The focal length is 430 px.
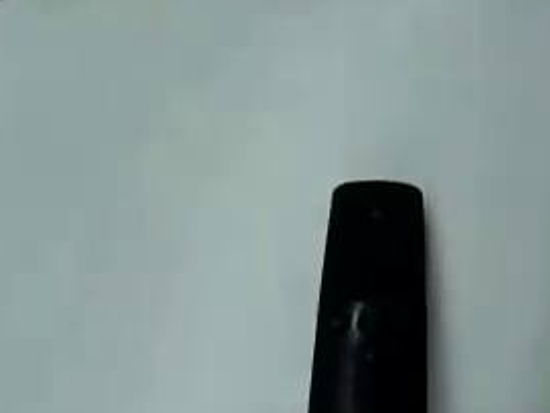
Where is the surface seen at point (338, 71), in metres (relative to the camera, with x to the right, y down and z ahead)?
(0.032, -0.078, 0.234)

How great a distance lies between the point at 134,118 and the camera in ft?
0.840

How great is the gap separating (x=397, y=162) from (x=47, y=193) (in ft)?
0.680

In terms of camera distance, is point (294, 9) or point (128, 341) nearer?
point (128, 341)

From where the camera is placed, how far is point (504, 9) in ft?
0.810

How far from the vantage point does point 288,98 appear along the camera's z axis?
23.1 centimetres

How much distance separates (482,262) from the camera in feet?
0.522

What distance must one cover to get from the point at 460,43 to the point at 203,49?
16.0 cm

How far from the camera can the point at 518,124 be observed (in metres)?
0.192

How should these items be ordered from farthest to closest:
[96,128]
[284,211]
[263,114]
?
[96,128] → [263,114] → [284,211]

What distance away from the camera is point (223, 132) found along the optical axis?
0.228 metres

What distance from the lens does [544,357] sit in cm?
13.3

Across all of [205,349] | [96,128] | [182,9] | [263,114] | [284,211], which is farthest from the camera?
[182,9]

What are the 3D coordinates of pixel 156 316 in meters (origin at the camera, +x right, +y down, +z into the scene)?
(-0.054, 0.046, 0.183)

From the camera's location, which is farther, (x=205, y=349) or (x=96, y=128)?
(x=96, y=128)

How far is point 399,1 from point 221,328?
23.8 centimetres

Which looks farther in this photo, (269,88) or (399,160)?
(269,88)

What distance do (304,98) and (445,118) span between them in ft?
0.243

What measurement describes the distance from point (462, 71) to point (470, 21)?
5.7 cm

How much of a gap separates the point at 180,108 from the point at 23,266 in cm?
12.9

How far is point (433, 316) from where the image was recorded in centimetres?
15.2

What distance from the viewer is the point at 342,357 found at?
4.60 inches

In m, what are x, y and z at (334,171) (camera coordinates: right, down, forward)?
(0.027, -0.017, 0.198)
